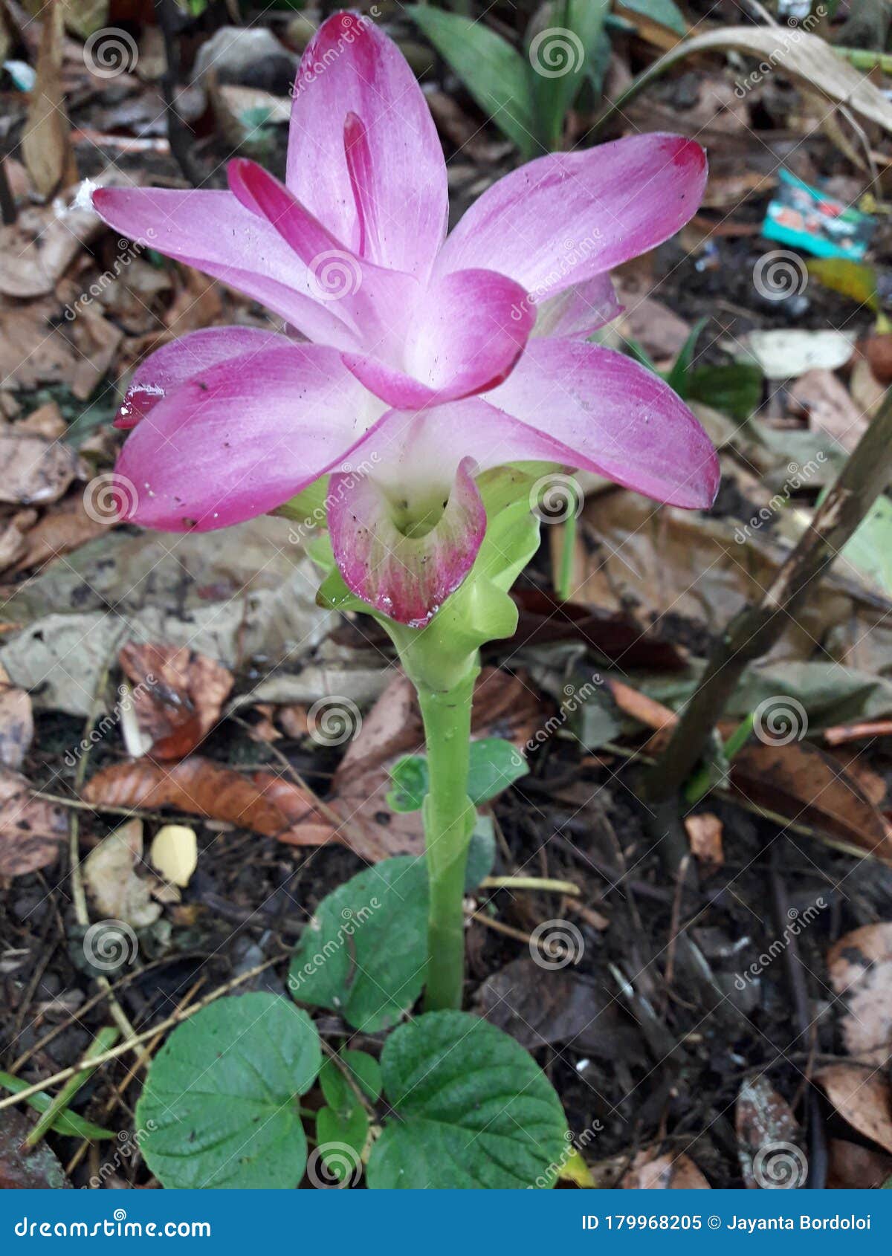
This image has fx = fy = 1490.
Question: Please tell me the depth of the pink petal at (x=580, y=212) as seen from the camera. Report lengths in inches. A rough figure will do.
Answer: 10 in

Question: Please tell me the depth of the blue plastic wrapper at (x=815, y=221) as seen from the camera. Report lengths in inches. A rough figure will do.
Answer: 23 in

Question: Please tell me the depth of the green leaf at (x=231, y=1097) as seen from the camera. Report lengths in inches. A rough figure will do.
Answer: 12 in

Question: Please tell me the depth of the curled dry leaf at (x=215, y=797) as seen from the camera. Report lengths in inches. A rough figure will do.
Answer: 15 in

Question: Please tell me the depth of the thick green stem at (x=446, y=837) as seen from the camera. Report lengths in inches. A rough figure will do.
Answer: 12 in

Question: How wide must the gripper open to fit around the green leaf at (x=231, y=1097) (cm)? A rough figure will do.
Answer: 4 cm

